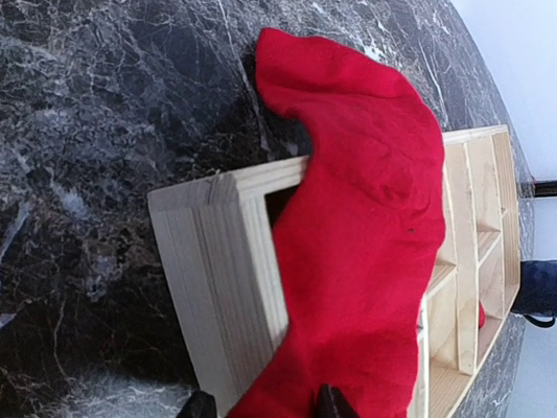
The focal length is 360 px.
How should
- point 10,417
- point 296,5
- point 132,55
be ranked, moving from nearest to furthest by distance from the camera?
1. point 10,417
2. point 132,55
3. point 296,5

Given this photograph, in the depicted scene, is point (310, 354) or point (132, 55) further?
point (132, 55)

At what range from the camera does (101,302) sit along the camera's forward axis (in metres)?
0.104

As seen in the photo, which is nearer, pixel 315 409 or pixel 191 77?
pixel 315 409

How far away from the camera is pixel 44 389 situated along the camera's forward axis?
0.286 feet

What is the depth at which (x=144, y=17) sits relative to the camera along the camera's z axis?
0.385ft

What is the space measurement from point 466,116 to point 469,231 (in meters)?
0.223

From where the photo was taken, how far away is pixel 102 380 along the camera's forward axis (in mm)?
101

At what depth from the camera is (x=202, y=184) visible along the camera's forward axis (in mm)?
89

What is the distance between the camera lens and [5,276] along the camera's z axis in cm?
8.4

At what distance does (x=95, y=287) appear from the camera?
0.339 feet

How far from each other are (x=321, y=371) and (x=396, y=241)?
0.156 ft

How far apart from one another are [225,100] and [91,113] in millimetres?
55

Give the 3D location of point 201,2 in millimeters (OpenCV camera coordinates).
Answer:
(-32, -89, 134)

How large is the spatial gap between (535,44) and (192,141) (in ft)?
1.812

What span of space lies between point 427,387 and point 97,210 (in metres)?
0.156

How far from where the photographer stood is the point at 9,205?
86mm

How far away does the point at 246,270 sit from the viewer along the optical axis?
8.3 cm

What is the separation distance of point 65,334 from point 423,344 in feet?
0.451

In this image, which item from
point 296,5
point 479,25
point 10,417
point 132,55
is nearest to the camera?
point 10,417

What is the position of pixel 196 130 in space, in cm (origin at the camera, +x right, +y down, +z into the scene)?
(-3.1, -3.0, 13.2)

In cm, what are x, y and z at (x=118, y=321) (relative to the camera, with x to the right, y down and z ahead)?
(-5.3, 3.8, 10.8)
